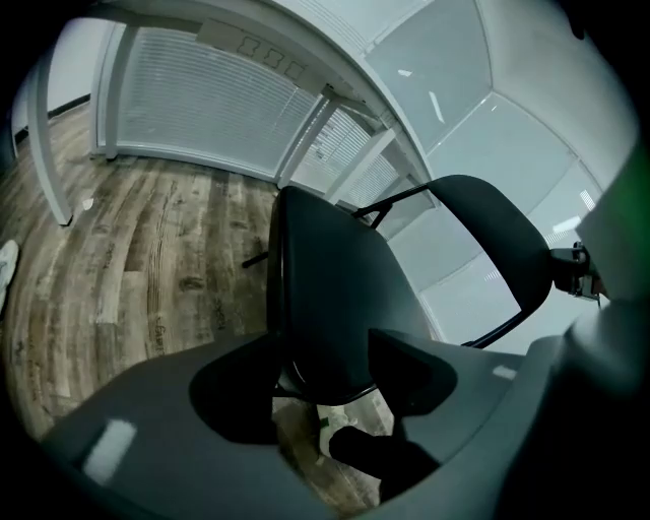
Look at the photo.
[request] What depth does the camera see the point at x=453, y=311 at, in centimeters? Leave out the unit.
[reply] 116
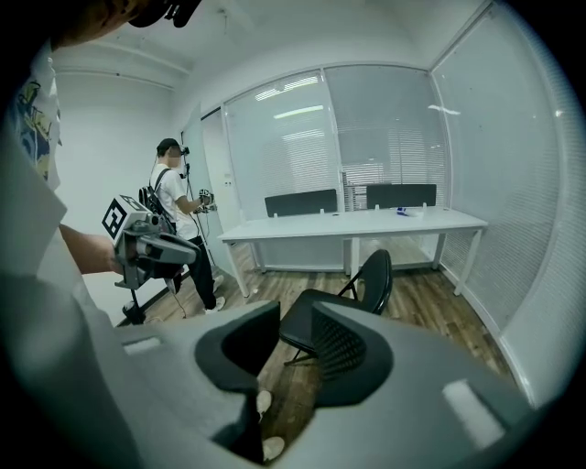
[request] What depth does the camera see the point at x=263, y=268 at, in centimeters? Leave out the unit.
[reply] 188
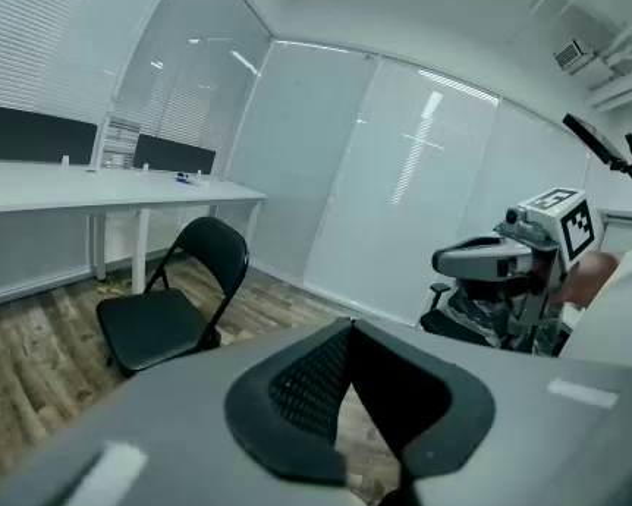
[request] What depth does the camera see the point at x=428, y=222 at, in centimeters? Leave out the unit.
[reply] 169
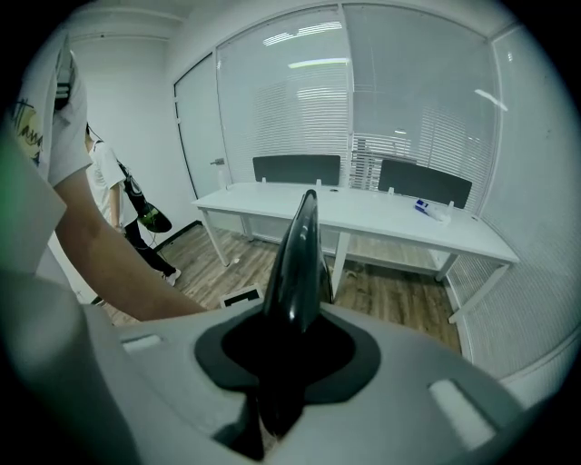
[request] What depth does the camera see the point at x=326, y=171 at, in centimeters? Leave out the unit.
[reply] 99
